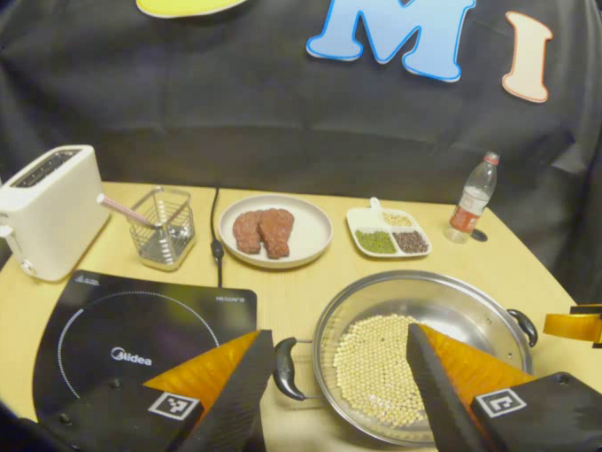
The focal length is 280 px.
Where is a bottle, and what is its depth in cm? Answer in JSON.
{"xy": [482, 180], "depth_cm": 54.4}
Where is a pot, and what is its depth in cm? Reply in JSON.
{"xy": [430, 297], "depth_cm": 38.9}
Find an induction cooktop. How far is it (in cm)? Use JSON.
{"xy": [132, 326], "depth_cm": 24.2}
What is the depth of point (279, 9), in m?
0.422
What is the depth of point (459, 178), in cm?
73.4
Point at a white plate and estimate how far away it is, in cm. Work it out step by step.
Position in the image: (309, 239)
Edge pixels: (218, 231), (332, 231)
Span in the image = 332 - 218 = 114 px
Actual span ≈ 22.0 cm
Depth = focal length · actual span / span in the image = 280 · 22.0 / 114 = 54.0 cm
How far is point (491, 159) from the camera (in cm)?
52.9
